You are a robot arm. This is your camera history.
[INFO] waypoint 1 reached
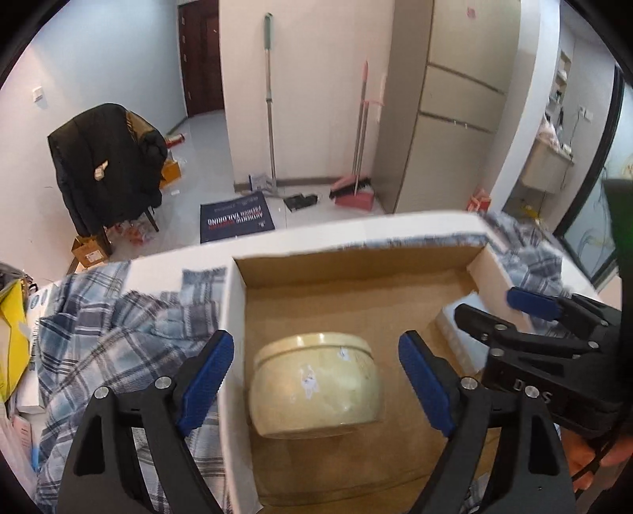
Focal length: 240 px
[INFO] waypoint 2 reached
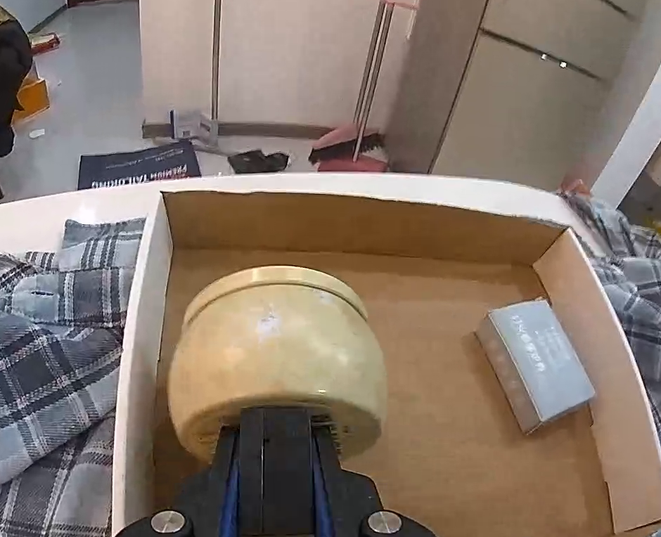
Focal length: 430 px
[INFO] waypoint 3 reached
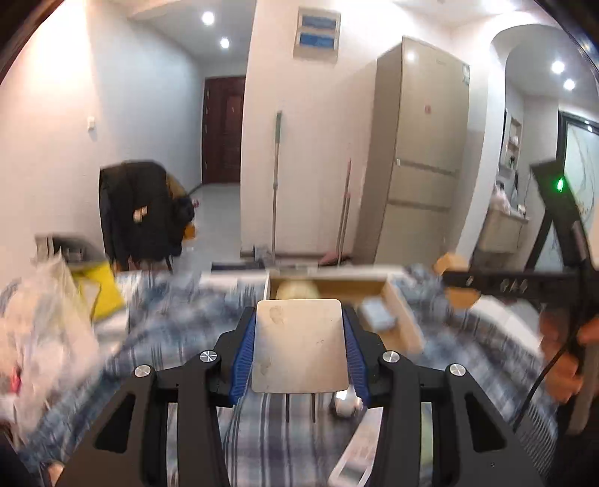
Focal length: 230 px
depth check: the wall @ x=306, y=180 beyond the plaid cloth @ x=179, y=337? yep
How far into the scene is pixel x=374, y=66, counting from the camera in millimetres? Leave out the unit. 1229
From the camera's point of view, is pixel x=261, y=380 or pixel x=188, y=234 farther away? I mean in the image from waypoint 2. pixel x=188, y=234
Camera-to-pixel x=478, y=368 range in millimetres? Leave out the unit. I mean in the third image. 276
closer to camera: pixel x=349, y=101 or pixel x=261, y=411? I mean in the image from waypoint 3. pixel x=261, y=411
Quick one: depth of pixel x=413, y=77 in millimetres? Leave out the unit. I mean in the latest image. 892
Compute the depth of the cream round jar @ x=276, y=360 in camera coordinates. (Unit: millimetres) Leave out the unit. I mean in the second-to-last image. 110
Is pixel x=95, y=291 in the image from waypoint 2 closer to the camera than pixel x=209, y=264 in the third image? yep
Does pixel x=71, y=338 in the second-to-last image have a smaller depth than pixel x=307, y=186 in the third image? yep
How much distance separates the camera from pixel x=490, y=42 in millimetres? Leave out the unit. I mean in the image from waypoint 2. 986
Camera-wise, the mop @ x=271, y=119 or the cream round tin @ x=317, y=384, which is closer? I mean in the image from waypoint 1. cream round tin
